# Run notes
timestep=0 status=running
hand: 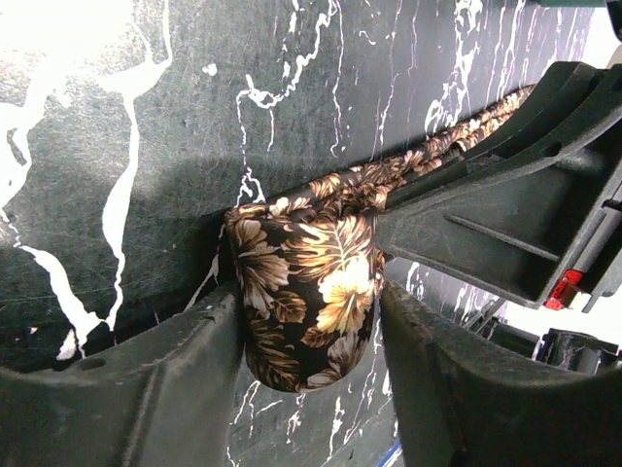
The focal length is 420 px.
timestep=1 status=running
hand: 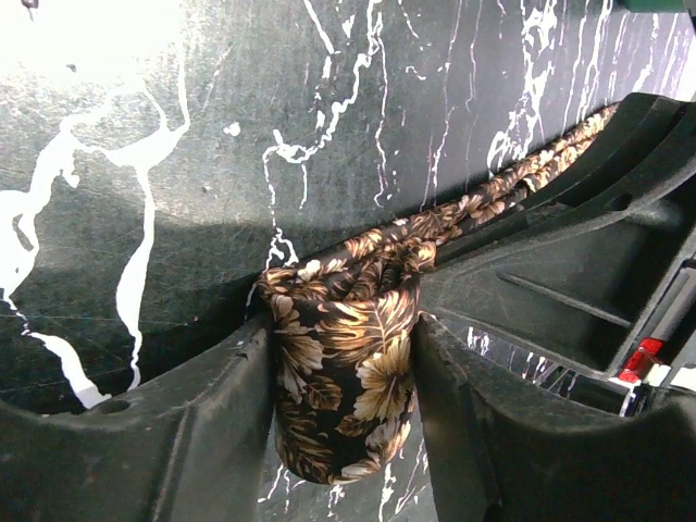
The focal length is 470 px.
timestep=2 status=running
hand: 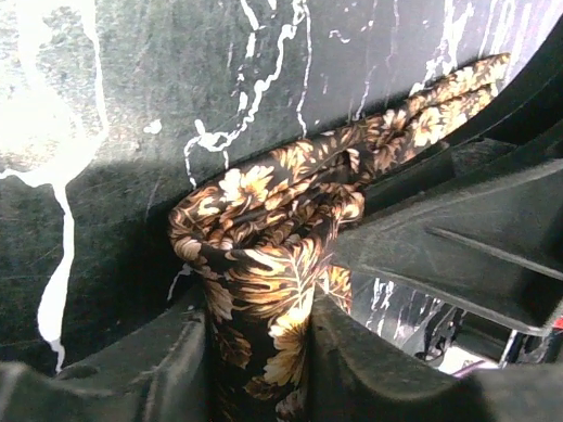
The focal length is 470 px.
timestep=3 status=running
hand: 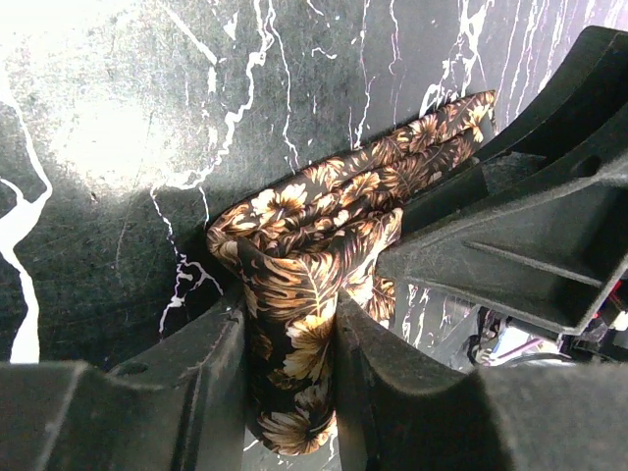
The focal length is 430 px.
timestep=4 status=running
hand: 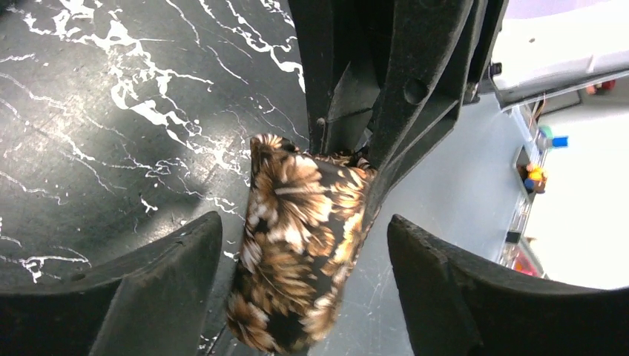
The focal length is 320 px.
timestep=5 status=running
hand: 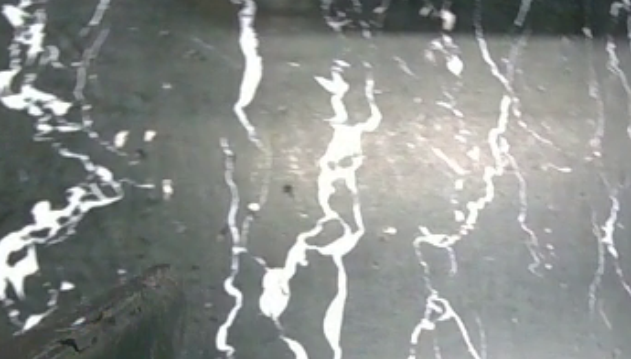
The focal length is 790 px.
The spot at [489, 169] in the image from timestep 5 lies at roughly three hundred sixty millimetres from the camera.
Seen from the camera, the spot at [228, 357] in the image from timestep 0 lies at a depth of one hundred twenty-eight millimetres.
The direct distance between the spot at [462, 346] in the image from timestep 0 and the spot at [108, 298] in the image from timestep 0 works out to eighty-nine millimetres.
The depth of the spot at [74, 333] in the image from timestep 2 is one hundred ten millimetres.
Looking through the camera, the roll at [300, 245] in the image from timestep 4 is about one hundred millimetres away.
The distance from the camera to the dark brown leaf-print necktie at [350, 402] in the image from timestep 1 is one hundred twenty-three millimetres.
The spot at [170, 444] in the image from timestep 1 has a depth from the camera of sixty-one millimetres.
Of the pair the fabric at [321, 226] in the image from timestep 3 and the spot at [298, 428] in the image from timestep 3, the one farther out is the fabric at [321, 226] in the image from timestep 3.
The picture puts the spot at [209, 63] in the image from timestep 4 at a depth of three hundred twenty-one millimetres.
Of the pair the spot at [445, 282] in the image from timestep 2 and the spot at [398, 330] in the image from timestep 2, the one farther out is the spot at [398, 330] in the image from timestep 2.
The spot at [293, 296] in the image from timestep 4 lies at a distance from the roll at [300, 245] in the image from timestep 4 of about eighteen millimetres.
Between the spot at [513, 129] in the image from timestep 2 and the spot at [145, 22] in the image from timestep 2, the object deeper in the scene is the spot at [513, 129] in the image from timestep 2.
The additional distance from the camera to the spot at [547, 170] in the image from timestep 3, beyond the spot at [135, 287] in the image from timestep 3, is twenty-eight millimetres.
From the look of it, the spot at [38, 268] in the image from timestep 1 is ninety-six millimetres from the camera.
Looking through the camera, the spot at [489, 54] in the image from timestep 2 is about three hundred twenty-four millimetres away.
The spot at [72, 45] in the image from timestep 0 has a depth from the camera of ninety millimetres.
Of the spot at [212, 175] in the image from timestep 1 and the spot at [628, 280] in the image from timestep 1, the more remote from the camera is the spot at [628, 280] in the image from timestep 1.
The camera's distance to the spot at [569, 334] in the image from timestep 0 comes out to four hundred sixty millimetres.
